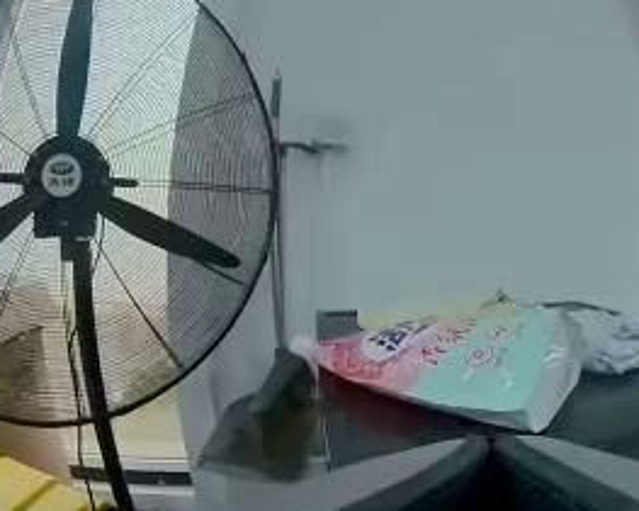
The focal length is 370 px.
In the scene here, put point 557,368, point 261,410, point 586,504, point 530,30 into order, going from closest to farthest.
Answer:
1. point 586,504
2. point 557,368
3. point 261,410
4. point 530,30

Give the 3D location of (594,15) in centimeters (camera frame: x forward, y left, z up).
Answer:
(87.1, -83.4, 85.3)

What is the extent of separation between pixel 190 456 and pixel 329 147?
2.723 feet

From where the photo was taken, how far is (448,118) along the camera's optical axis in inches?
35.20

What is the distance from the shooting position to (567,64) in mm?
887

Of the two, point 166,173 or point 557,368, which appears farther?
point 166,173

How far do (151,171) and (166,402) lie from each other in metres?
0.812

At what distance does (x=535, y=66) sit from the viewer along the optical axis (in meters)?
0.885

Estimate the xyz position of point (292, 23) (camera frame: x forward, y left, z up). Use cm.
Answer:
(86.3, 10.0, 55.8)

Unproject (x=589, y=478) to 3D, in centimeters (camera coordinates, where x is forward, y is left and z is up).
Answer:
(5.5, -5.2, -4.9)

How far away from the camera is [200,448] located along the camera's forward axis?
911mm

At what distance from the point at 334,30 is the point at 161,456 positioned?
142.6cm

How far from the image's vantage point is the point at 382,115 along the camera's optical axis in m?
0.890

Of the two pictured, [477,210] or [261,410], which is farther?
[477,210]

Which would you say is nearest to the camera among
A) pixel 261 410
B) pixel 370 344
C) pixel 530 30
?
pixel 370 344

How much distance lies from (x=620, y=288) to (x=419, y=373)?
1.131 metres

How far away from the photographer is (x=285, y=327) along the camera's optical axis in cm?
91.2

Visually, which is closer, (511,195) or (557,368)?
(557,368)

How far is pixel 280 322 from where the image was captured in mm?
863

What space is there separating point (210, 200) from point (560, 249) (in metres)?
0.938

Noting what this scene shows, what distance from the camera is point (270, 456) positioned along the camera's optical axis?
705 millimetres

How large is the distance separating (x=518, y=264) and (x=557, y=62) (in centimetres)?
65.7

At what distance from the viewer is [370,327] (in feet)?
1.750
